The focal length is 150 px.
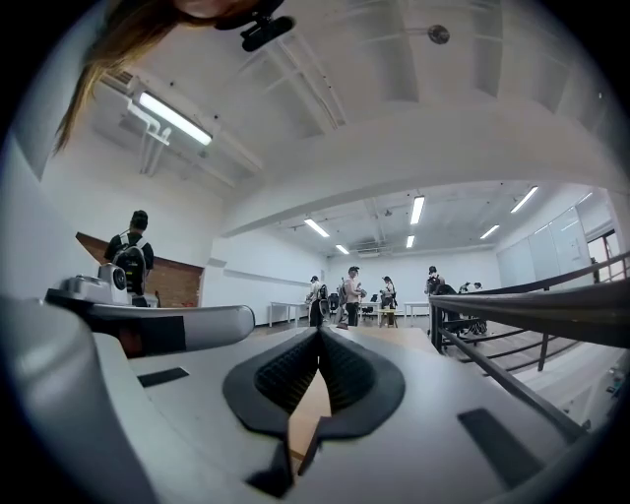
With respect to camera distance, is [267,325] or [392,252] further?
[392,252]

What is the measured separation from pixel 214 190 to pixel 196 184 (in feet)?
1.407

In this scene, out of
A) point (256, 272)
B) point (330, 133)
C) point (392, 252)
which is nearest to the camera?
point (330, 133)

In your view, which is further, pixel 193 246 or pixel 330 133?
pixel 193 246

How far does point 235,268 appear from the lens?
3.275 m

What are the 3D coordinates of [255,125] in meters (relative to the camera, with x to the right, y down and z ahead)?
(-1.020, -2.091, 1.863)

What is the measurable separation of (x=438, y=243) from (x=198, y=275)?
781.5 centimetres

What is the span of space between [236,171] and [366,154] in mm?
2570

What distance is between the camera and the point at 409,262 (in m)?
5.555

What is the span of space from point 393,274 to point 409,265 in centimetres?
75.0

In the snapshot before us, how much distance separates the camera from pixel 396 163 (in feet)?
4.647

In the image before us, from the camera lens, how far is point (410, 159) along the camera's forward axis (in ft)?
4.397

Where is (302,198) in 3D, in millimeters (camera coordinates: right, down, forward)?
(-212, -760, 1949)

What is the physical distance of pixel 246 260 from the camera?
11.676 ft

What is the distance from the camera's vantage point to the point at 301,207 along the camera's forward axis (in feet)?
6.502

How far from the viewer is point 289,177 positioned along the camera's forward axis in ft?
7.079

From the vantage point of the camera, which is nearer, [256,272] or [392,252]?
[256,272]

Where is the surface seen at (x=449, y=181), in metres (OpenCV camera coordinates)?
(1.454, -0.804, 1.231)

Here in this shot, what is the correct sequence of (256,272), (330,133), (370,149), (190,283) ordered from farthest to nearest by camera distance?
1. (256,272)
2. (190,283)
3. (330,133)
4. (370,149)

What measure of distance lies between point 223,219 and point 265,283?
207.6cm

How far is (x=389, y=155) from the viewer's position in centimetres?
147.0

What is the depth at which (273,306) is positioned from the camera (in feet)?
14.230

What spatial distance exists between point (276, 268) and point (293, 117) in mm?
3794
